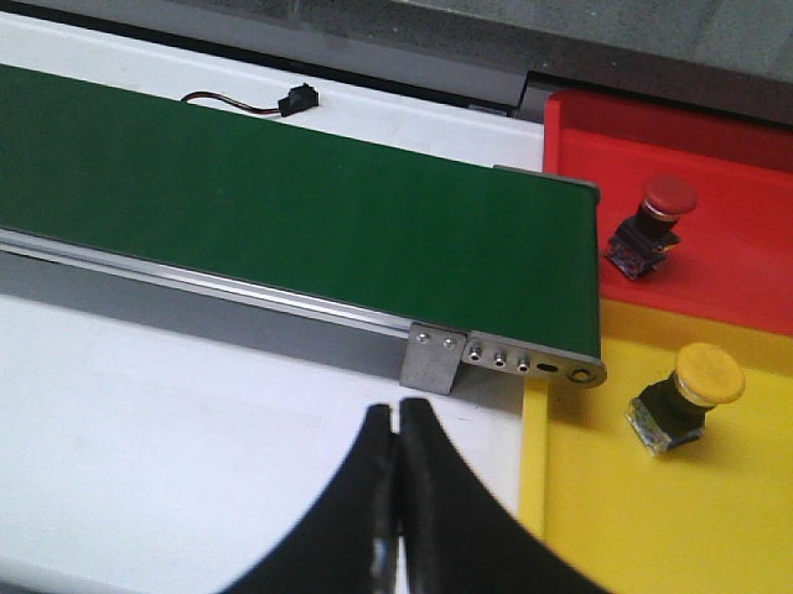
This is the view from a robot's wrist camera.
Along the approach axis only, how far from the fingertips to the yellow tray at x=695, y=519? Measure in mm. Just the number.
185

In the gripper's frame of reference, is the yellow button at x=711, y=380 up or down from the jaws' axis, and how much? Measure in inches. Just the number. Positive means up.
-3.8

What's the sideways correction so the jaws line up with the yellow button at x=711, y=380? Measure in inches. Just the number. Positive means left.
-6.8

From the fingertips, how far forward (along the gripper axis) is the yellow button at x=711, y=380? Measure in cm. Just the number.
19.4

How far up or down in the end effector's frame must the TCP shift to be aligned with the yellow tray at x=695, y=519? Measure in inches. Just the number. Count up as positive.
-7.2

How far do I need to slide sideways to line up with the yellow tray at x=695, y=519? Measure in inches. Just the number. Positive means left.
-6.9

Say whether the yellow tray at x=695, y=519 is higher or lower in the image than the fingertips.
lower

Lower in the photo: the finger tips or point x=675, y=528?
point x=675, y=528

